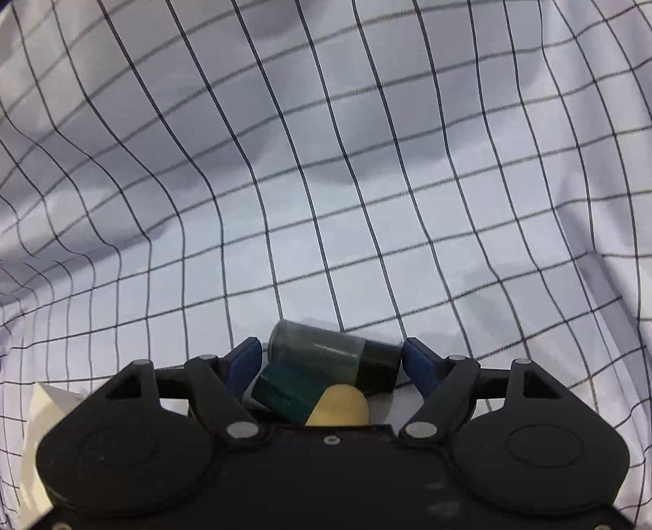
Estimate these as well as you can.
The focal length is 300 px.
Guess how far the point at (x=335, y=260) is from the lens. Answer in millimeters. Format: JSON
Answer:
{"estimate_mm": 184}
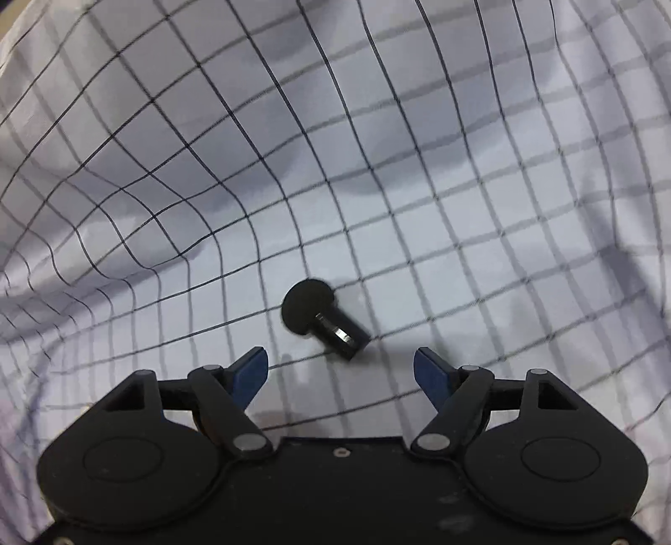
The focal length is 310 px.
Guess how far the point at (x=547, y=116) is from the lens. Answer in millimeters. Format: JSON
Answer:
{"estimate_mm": 184}
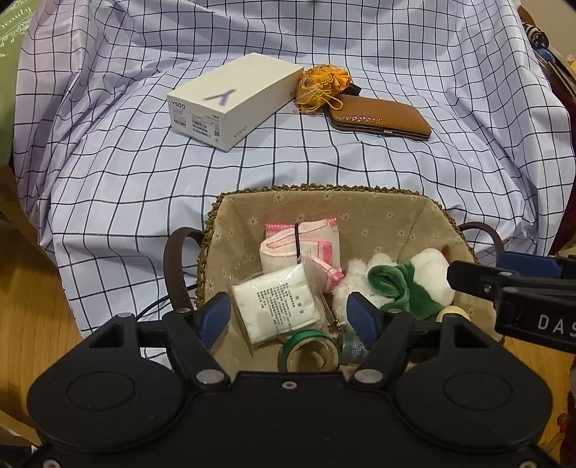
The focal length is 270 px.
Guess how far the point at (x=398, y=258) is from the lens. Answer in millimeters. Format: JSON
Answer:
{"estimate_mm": 293}
